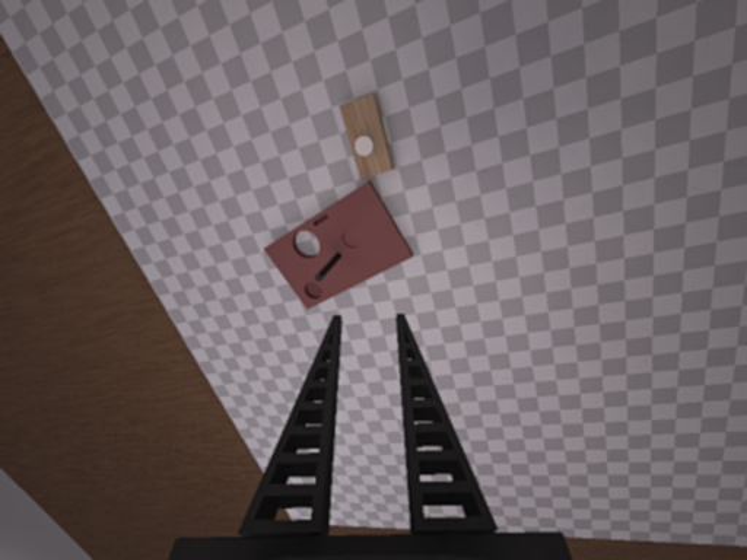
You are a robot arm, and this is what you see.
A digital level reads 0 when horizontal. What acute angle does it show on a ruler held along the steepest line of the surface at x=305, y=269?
0°.

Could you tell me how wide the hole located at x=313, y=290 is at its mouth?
25 millimetres.

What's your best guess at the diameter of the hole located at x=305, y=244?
36 millimetres.

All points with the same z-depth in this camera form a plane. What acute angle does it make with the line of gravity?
63°.

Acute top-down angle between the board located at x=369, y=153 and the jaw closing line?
75°.

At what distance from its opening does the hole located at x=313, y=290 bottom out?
8 millimetres.

